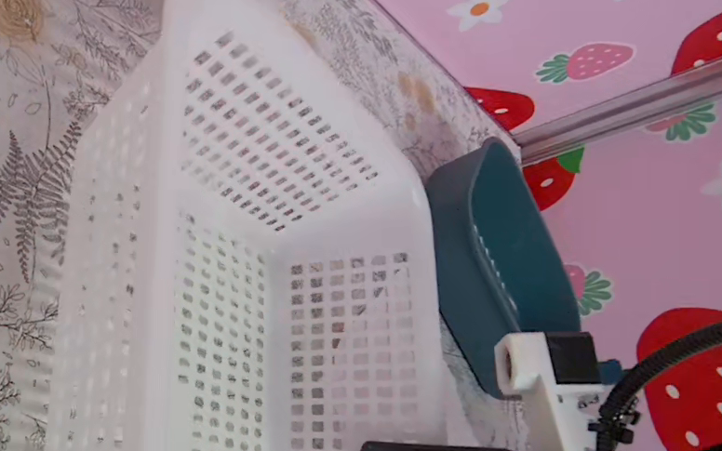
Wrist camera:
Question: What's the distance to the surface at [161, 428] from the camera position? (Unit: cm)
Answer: Around 20.6 centimeters.

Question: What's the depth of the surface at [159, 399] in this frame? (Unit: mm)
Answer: Around 210 millimeters.

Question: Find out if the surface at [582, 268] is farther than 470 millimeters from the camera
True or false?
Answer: True.

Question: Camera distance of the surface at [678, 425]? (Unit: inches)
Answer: Around 33.0 inches.

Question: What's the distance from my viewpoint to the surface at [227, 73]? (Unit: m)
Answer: Around 0.338 meters.

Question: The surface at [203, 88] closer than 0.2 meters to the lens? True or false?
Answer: False.

